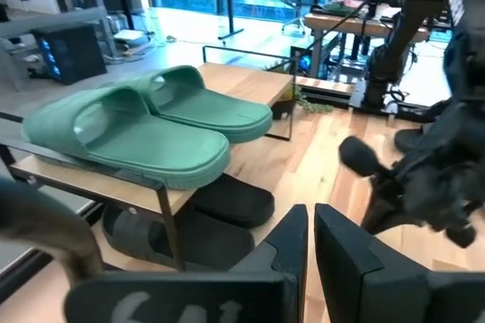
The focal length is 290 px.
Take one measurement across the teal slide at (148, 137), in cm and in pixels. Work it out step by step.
Real size ≈ 19.7 cm
Endpoints: (49, 105), (228, 163)
Size in the image = √((228 - 49)² + (163 - 105)²) = 188 px
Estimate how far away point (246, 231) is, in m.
0.411
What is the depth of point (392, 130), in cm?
72.8
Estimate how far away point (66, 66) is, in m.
2.760
